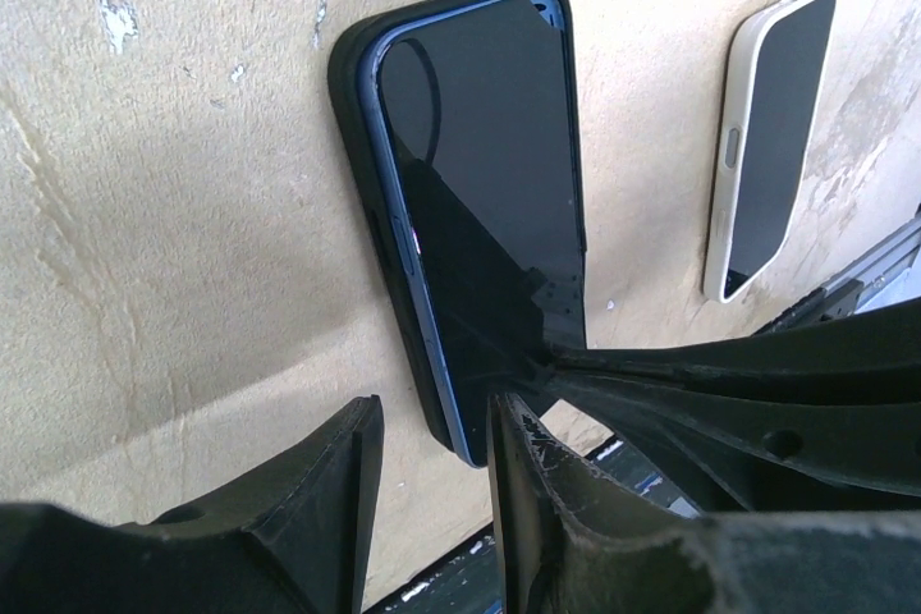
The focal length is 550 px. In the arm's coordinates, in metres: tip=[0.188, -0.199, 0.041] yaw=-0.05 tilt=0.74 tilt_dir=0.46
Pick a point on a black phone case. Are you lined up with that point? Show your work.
Black phone case: pixel (361, 35)
Spot straight below the gripper: (368, 347)
Error right in the picture ≈ 0.001 m
Error up in the picture ≈ 0.089 m
Picture right, in the arm's axes = (cos(yaw), sin(yaw)) = (cos(-0.05), sin(-0.05)) = (0.999, -0.050)
Picture up, in the arm's axes = (-sin(yaw), cos(yaw)) = (0.050, 0.999)
Move = error right × picture right + error up × picture up = 0.001 × (0.999, -0.050) + 0.089 × (0.050, 0.999) = (0.005, 0.089) m
Target = tip + move = (0.188, -0.199) + (0.005, 0.089) = (0.193, -0.110) m
Length of the move = √(0.005² + 0.089²) = 0.089 m
Lined up (within 0.02 m)? 0.089 ≥ 0.02, so no
